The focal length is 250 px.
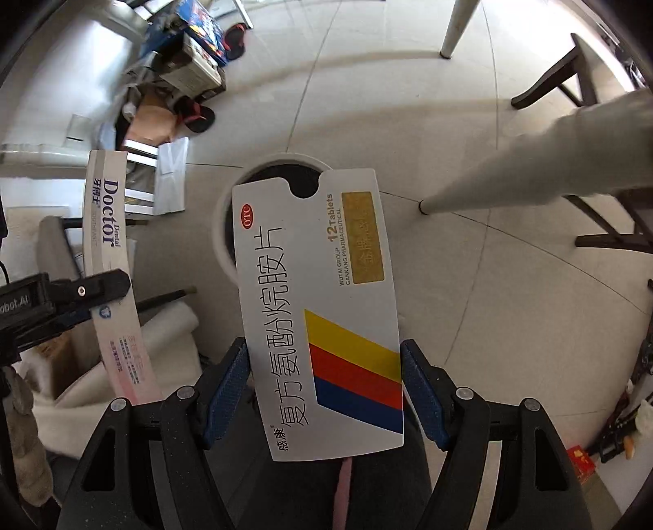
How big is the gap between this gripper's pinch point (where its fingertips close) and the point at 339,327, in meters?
0.022

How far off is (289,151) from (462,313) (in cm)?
66.9

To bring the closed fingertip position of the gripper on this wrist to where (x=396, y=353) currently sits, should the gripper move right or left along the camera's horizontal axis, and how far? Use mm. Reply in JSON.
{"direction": "right", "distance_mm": 33}

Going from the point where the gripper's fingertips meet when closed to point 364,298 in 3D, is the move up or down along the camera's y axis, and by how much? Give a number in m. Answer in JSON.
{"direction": "up", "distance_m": 0.027}

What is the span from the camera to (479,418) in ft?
0.191

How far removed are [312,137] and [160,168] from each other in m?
0.531

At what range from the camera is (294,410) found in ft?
0.357

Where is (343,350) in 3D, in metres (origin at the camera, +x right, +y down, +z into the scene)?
(0.009, 0.034, 0.112)

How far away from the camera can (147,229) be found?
0.749 meters

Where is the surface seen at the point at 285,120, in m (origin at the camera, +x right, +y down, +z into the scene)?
(-0.117, -0.465, 0.631)

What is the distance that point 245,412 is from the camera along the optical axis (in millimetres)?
664

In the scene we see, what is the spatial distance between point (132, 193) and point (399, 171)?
0.813 meters

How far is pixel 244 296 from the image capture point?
11.2cm

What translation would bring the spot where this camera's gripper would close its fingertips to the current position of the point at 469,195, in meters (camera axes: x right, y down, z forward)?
(0.212, -0.158, 0.184)

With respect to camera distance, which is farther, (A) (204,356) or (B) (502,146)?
(A) (204,356)

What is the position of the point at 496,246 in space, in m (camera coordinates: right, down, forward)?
(0.488, -0.087, 0.590)

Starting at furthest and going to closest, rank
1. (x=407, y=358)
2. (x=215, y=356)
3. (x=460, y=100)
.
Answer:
1. (x=215, y=356)
2. (x=460, y=100)
3. (x=407, y=358)

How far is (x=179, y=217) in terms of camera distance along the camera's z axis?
720 millimetres

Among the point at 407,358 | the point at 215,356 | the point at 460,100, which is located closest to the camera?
the point at 407,358

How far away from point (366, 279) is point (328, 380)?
0.051m

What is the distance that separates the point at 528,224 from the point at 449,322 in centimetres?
39.7

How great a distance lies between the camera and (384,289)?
0.376 feet

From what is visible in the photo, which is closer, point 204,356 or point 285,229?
point 285,229

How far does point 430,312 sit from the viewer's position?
64.4 centimetres

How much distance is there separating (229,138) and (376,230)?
2.490 feet

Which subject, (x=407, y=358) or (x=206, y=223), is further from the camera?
(x=206, y=223)

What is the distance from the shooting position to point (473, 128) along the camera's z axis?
549mm
